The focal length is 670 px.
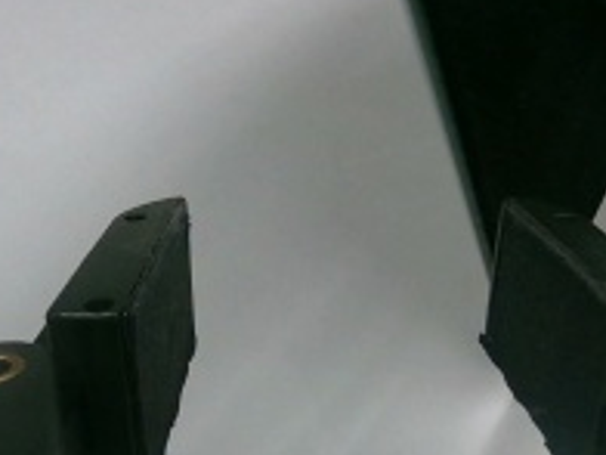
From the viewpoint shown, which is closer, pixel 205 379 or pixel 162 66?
pixel 205 379

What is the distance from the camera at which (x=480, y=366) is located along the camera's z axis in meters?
0.180

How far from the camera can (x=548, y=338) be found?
0.091 meters

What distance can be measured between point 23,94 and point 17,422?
177 mm

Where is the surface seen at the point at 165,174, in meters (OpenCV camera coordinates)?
(-0.042, -0.016, 0.207)

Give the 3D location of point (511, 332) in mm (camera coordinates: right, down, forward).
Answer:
(32, 16, 102)

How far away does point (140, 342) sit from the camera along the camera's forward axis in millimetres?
81

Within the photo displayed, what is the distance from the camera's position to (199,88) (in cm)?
23.2

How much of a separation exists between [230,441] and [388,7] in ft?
0.605

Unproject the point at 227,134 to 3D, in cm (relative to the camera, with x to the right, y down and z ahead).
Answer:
(-2.4, -3.0, 22.0)

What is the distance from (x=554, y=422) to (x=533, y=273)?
21 mm

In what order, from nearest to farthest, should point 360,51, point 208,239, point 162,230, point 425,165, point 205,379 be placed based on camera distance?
1. point 162,230
2. point 205,379
3. point 208,239
4. point 425,165
5. point 360,51

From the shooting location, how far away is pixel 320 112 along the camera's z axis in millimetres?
231

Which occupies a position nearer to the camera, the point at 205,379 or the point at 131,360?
the point at 131,360

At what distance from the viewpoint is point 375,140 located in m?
0.226

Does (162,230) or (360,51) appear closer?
(162,230)

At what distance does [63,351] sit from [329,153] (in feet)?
0.501

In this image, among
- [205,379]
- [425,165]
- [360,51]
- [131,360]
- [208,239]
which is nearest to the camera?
[131,360]

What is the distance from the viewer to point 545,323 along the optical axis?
0.302ft

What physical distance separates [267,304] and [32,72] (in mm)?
117

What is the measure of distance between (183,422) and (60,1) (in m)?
0.168

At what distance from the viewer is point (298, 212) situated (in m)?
0.204

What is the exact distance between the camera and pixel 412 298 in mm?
190
